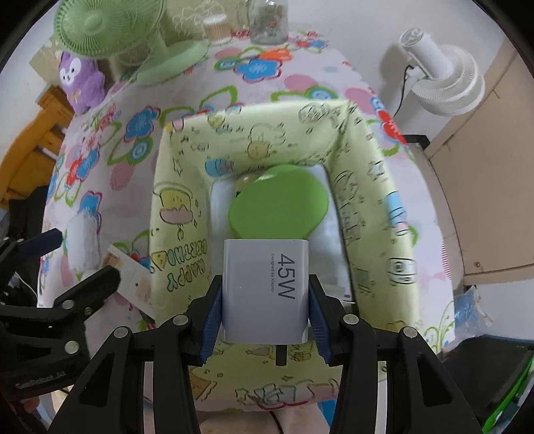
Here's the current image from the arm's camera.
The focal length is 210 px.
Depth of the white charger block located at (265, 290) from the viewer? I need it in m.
0.096 m.
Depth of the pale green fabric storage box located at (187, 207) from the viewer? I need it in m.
0.153 m.
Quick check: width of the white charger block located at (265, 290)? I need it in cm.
4.2 cm.
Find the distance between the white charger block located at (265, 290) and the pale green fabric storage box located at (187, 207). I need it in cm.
9.6 cm.
